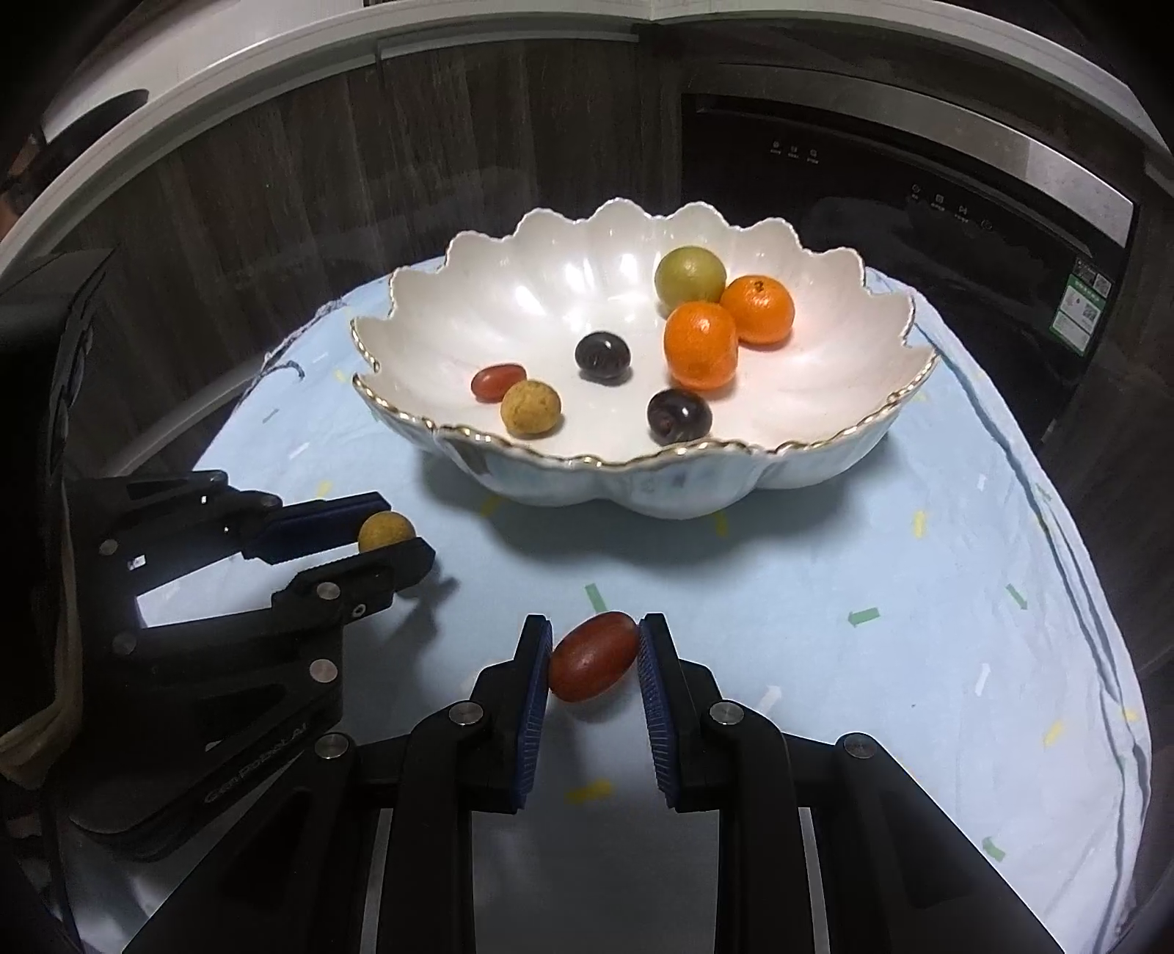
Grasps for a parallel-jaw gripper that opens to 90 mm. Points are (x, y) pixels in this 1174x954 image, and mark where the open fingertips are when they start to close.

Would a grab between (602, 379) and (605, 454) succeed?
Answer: No

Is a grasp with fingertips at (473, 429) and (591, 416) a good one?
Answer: Yes

